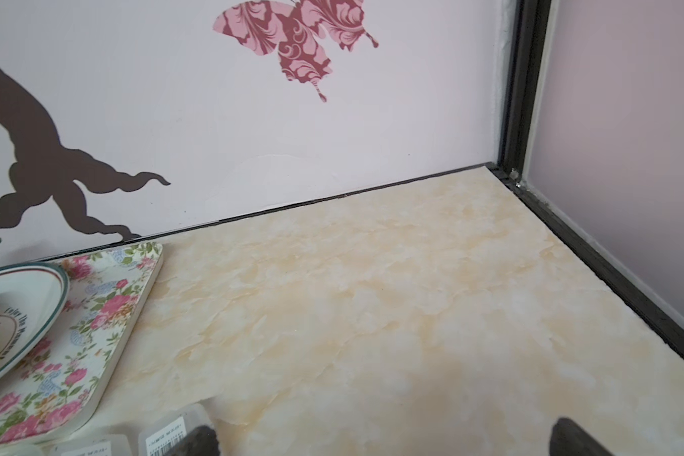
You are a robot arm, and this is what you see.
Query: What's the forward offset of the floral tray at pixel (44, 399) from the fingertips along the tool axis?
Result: About 12.9 cm.
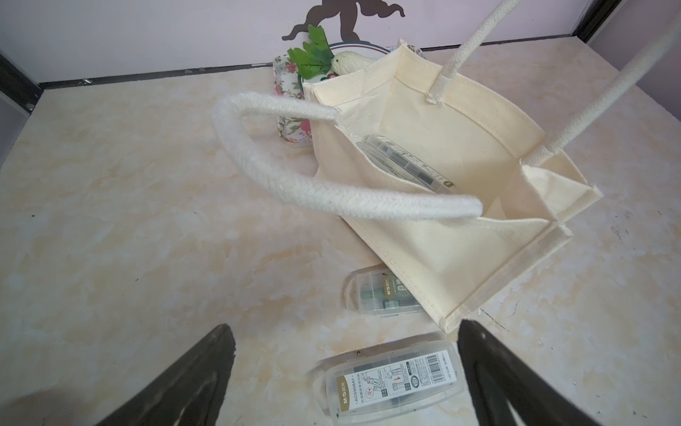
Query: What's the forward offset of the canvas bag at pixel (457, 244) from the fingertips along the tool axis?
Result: About 8.3 cm.
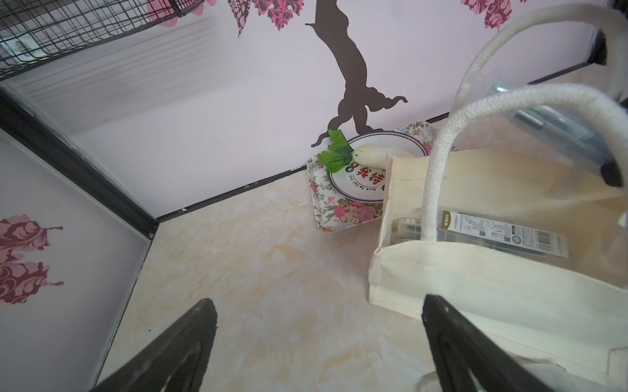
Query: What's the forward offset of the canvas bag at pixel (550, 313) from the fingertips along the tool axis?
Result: About 5.4 cm.
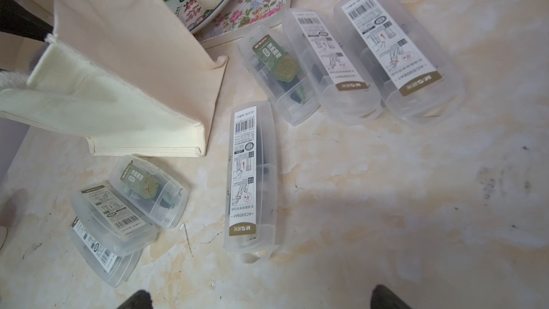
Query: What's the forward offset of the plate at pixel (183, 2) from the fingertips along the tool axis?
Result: About 39.5 cm.
